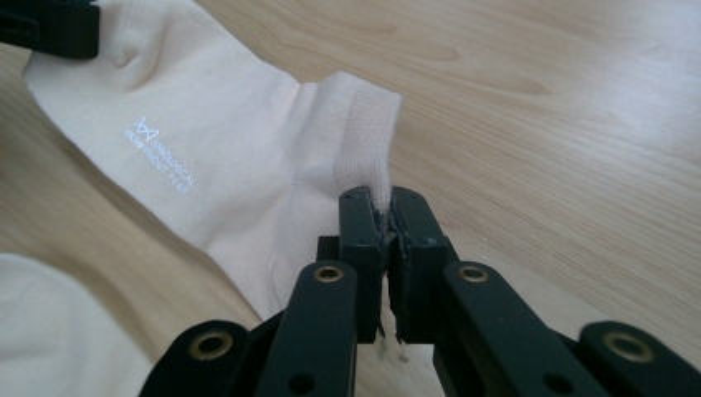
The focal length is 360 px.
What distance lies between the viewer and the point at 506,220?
14.5cm

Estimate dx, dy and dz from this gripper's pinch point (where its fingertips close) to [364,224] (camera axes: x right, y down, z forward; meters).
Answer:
(-0.005, -0.001, -0.030)

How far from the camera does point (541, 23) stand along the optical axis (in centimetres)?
20.4

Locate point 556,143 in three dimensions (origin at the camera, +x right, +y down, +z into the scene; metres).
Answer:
(0.094, -0.025, 0.162)

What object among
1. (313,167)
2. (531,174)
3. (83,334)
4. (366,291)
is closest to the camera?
(366,291)

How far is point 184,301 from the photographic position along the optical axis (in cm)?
13.8

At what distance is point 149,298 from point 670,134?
9.19 inches

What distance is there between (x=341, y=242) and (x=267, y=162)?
0.061 metres

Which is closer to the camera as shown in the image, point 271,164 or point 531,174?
point 271,164

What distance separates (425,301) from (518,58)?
16.7cm

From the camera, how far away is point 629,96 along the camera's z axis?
173 mm

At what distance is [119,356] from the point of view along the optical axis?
0.420 ft

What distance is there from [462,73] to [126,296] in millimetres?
186

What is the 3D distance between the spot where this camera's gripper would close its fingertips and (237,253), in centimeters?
5.0

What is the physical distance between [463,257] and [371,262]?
0.247ft

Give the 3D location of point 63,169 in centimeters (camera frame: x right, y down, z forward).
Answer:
(-14.0, -1.4, 17.4)

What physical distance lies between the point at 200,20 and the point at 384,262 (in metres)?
0.148

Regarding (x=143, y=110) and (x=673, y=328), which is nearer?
(x=673, y=328)

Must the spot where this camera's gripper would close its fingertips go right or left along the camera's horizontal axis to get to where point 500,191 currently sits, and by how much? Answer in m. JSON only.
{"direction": "right", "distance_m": 0.055}

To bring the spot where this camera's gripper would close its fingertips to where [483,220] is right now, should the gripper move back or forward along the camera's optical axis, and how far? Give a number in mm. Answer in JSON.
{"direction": "forward", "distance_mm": 34}

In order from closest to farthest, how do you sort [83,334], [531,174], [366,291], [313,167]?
1. [366,291]
2. [313,167]
3. [83,334]
4. [531,174]

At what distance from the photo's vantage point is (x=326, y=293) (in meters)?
0.065

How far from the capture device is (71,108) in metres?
0.144

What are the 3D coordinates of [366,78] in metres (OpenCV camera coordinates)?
(0.009, -0.063, 0.191)

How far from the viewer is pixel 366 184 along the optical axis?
9.9 centimetres

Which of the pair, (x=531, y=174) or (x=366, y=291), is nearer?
(x=366, y=291)

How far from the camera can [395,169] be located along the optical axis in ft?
0.529
